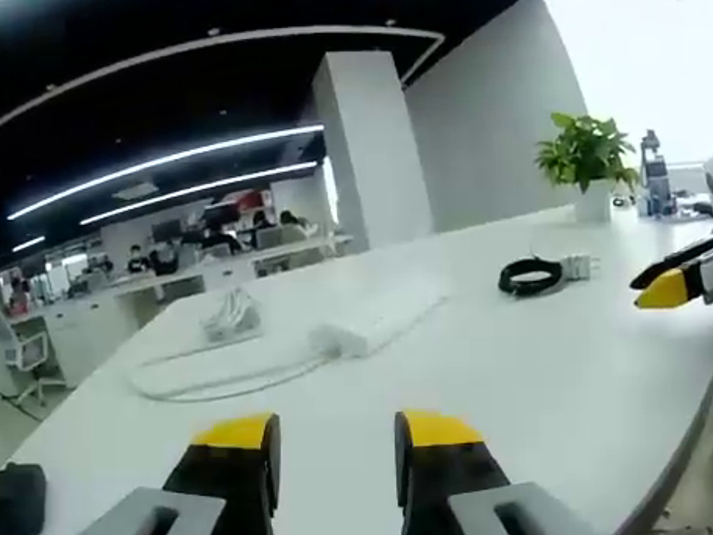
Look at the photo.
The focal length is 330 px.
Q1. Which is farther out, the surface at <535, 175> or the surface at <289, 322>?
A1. the surface at <535, 175>

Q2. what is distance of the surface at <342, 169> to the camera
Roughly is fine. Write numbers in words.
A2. three hundred thirteen centimetres

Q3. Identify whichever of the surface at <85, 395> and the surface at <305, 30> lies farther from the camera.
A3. the surface at <305, 30>

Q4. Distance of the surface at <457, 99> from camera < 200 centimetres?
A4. no

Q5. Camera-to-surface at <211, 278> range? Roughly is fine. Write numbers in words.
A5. two hundred thirty-three centimetres

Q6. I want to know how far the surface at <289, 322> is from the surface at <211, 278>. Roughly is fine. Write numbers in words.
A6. two hundred seven centimetres

